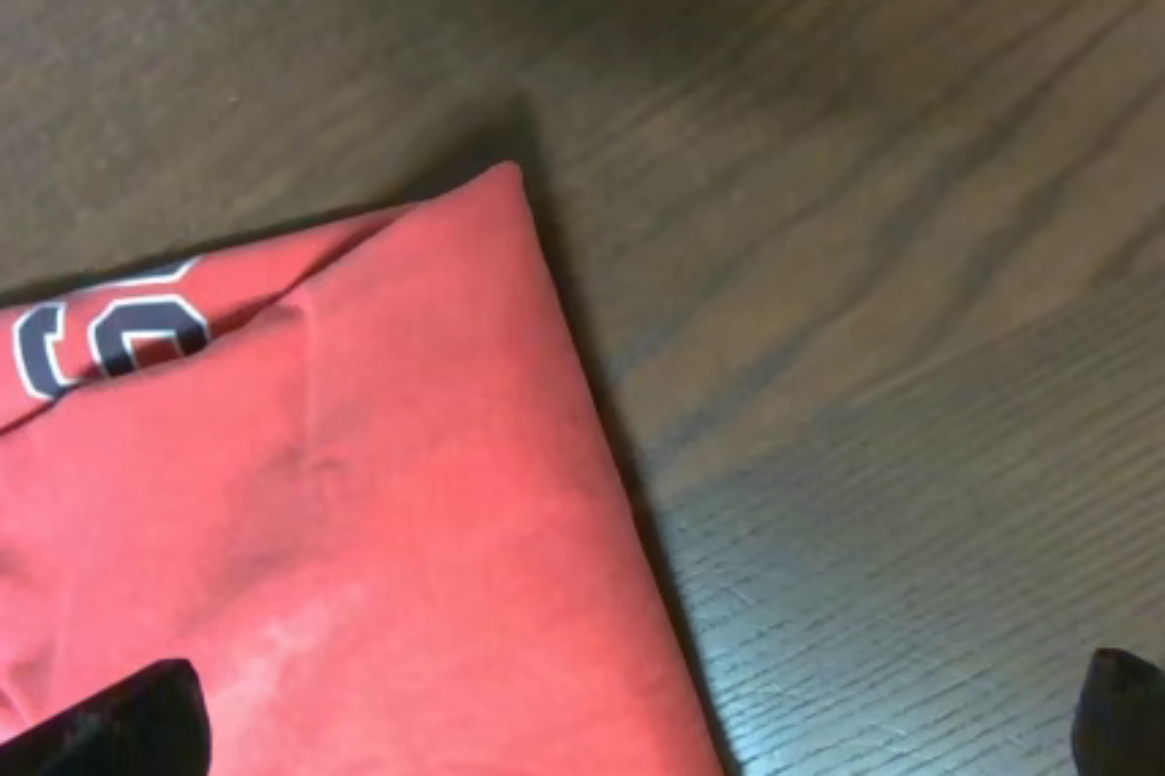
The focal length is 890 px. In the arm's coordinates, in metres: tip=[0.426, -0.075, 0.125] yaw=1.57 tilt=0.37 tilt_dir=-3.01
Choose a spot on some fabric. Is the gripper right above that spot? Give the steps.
Fabric: pixel (311, 507)
Going straight down, the gripper lands at: (662, 506)
Gap right in the image ≈ -0.078 m
Gap up in the image ≈ 0.005 m
Image right, in the arm's axes = (cos(yaw), sin(yaw)) = (cos(1.57), sin(1.57)) = (0.001, 1.000)
Image up, in the arm's axes = (-sin(yaw), cos(yaw)) = (-1.000, 0.001)
Move = gap right × image right + gap up × image up = -0.078 × (0.001, 1.000) + 0.005 × (-1.000, 0.001) = (-0.005, -0.078) m
New position = tip + move = (0.426, -0.075) + (-0.005, -0.078) = (0.421, -0.153) m
Length of the move = √((-0.005)² + (-0.078)²) = 0.078 m
Lined up (within 0.02 m)? 0.078 ≥ 0.02, so no
